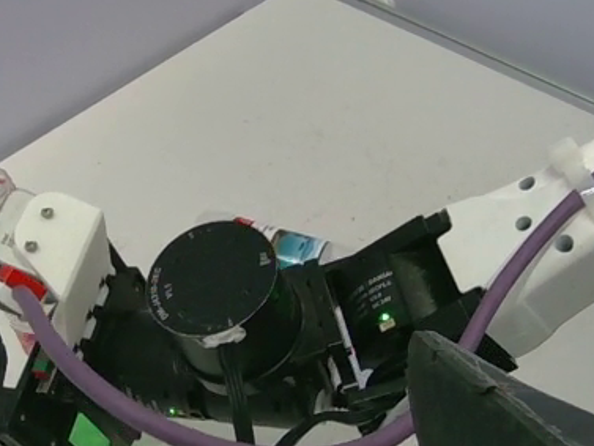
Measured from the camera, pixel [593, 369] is 0.61 meters away.
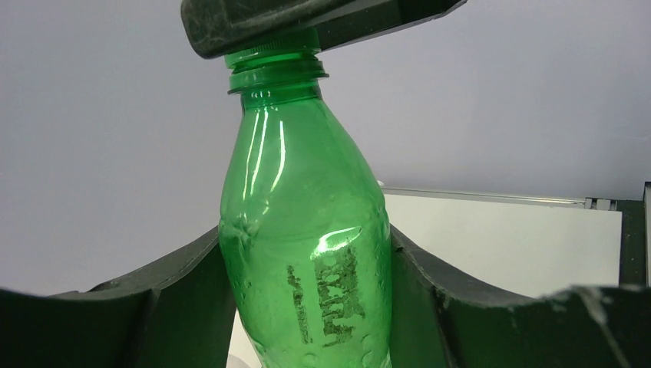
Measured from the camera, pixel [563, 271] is 0.58 meters away.
